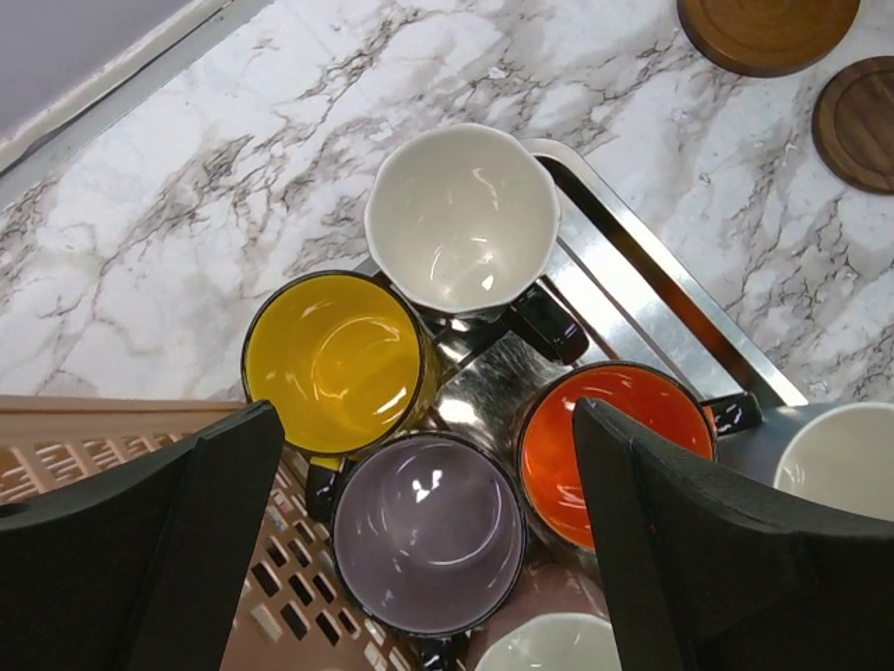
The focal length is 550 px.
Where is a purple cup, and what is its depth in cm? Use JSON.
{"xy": [429, 534], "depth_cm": 31.7}
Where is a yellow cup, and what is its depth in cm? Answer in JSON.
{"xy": [337, 350], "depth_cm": 33.3}
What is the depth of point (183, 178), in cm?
36.7
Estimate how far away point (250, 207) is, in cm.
36.1
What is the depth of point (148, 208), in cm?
36.6
